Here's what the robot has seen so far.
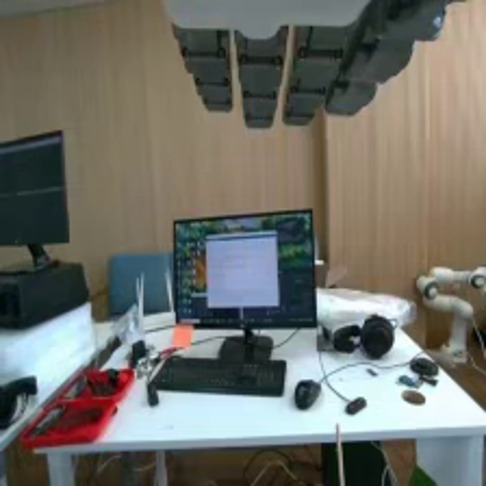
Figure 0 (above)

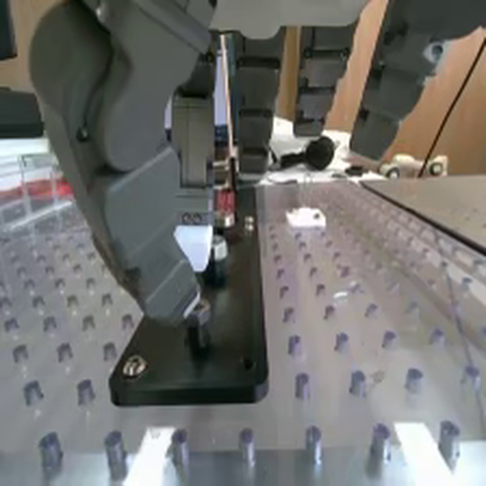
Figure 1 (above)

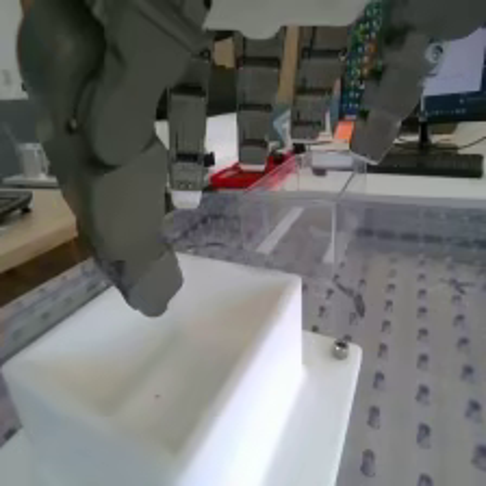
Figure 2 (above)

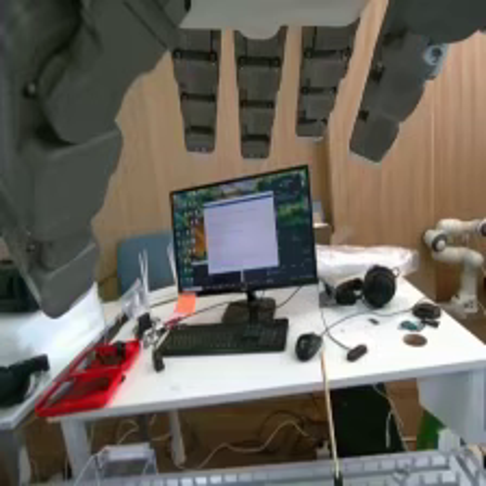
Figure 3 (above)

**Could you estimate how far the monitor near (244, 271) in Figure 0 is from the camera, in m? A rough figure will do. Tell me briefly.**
About 1.1 m.

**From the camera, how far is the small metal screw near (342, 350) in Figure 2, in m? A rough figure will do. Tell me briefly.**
I'd estimate 0.2 m.

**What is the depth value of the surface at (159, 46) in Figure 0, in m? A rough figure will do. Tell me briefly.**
About 2.7 m from the camera.

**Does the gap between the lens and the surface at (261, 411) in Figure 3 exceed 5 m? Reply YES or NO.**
NO

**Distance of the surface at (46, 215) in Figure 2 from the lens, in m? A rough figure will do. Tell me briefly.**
The depth is 0.7 m.

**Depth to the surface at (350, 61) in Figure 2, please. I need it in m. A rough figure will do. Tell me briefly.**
Roughly 1.0 m from the viewpoint.

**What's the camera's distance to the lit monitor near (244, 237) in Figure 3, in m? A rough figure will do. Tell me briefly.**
The camera is 1.1 m from the lit monitor near (244, 237) in Figure 3.

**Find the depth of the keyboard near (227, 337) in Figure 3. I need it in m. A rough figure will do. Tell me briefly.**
Around 1.0 m.

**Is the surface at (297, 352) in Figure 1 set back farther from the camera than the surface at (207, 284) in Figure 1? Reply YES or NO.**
NO

